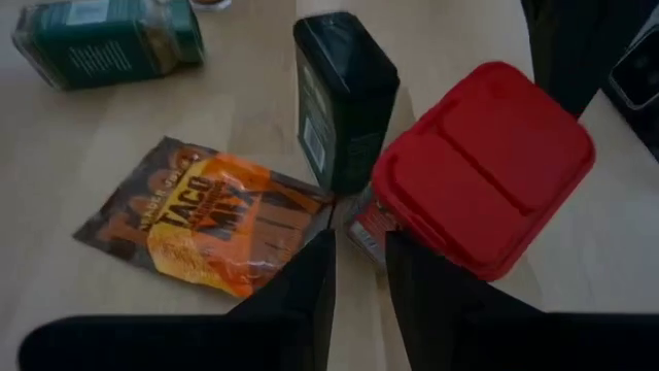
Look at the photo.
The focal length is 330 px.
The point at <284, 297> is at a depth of 0.064 m.
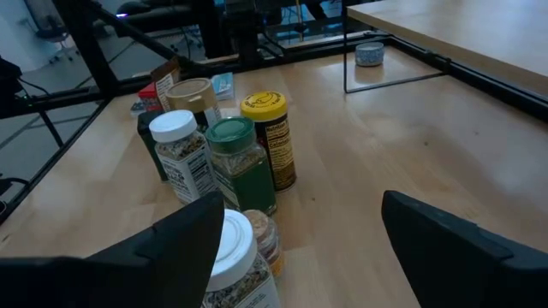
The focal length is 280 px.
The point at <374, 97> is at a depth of 0.499 m.
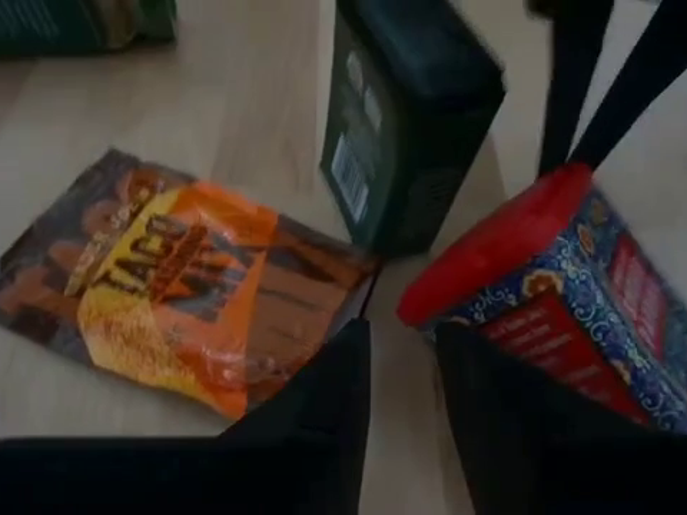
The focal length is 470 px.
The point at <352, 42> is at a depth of 0.136 m.
